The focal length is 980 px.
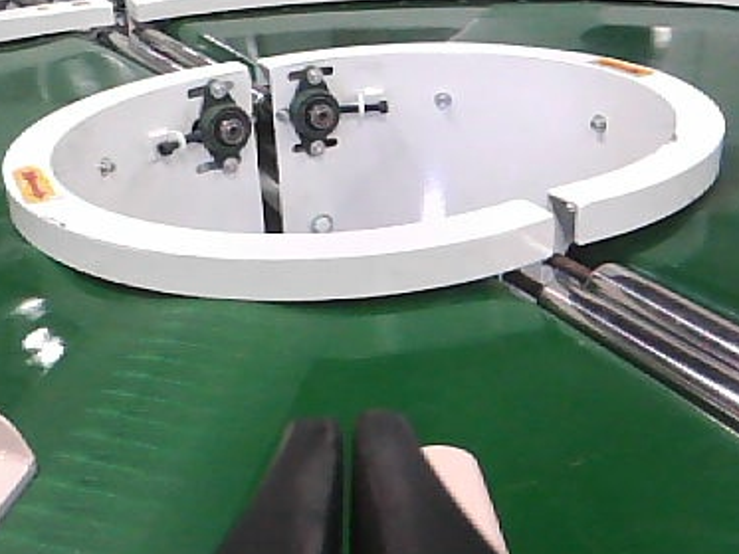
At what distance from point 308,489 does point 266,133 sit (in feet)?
3.481

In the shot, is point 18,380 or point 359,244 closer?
point 18,380

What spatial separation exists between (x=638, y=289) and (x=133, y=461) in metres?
0.352

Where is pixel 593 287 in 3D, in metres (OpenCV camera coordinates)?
(0.151, 0.007, 0.669)

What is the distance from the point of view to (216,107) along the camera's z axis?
1.075 m

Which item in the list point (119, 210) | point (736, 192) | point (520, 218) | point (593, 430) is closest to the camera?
point (593, 430)

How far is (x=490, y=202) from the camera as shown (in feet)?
3.769

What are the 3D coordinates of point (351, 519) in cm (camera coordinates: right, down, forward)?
(-0.2, 2.8, 11.6)

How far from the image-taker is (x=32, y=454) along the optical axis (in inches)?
19.98

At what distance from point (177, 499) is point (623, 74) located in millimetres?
710

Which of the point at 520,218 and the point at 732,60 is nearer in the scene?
the point at 520,218

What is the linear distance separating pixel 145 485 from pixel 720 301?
15.22 inches

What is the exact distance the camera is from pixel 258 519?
0.309ft

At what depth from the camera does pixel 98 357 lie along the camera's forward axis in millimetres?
605

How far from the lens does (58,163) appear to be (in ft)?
2.807

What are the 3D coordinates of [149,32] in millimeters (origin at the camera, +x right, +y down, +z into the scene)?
(-337, -377, 1485)

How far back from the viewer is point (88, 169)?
3.068 ft

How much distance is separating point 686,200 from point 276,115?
52.7 centimetres

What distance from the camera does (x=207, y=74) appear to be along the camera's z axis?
1080 mm

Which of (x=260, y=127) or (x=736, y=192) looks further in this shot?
(x=260, y=127)

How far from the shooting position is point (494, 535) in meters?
0.374

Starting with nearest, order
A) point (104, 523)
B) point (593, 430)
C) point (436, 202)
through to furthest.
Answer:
point (104, 523) < point (593, 430) < point (436, 202)

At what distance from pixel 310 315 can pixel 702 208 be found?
1.141 feet
